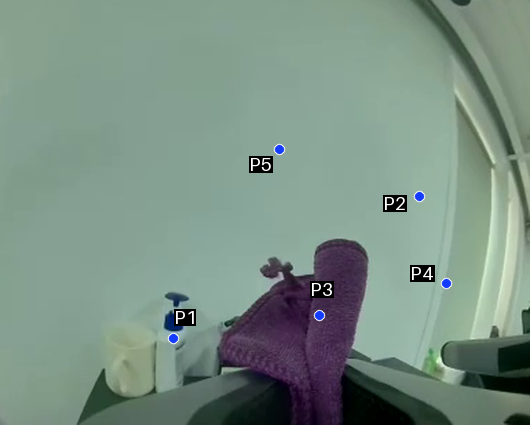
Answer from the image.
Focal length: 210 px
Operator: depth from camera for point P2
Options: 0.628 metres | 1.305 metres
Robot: 0.628 metres
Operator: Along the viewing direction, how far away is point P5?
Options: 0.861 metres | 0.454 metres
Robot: 0.454 metres
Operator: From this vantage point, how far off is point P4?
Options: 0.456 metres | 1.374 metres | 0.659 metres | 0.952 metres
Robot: 0.952 metres
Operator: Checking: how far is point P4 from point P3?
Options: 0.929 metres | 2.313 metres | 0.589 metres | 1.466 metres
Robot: 1.466 metres
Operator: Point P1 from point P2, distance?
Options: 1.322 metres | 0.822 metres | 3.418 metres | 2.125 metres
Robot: 0.822 metres
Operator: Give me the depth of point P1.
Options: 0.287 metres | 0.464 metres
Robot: 0.287 metres
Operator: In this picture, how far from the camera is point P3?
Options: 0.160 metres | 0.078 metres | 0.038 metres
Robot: 0.078 metres
